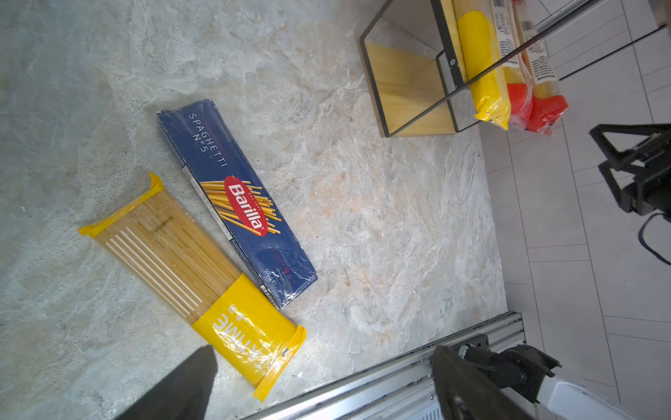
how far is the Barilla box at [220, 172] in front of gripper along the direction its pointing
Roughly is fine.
227mm
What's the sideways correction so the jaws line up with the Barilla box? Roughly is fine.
Left 134mm
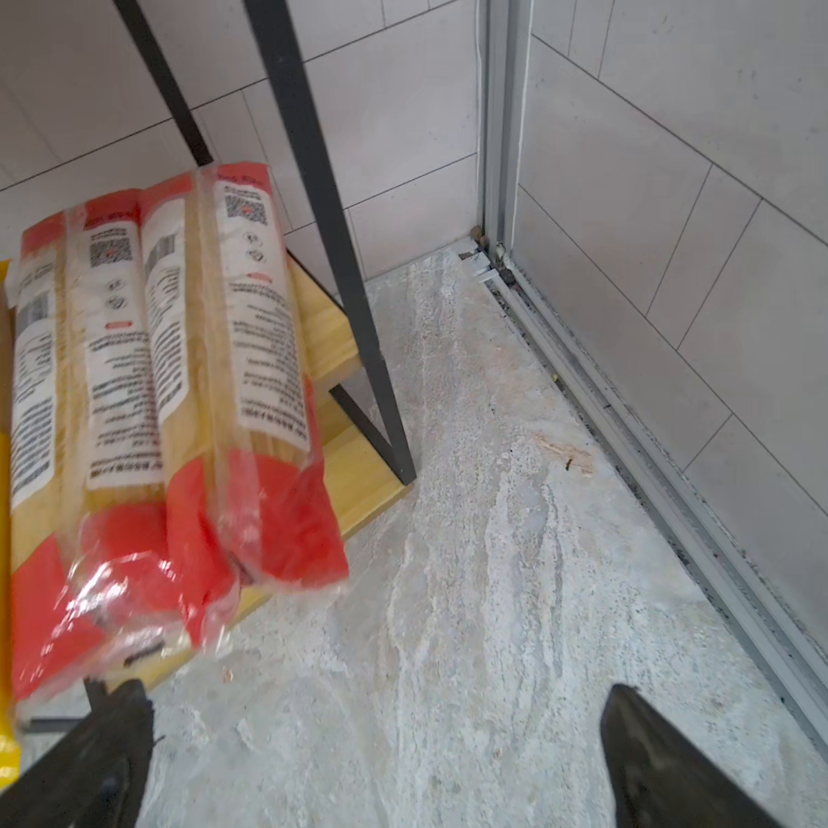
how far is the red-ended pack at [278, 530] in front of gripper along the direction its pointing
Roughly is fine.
68mm
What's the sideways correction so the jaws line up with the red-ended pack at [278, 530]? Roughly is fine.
Left 38mm
